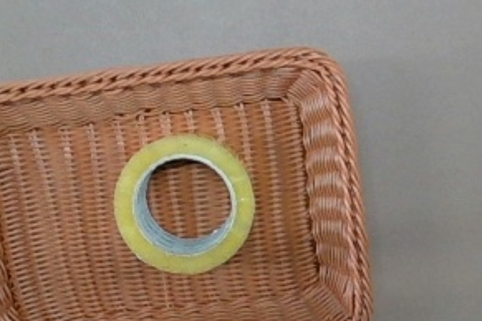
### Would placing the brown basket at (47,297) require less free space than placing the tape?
No.

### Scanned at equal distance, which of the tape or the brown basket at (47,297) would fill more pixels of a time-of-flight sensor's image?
The brown basket.

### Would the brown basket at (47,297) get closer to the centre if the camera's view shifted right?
No.

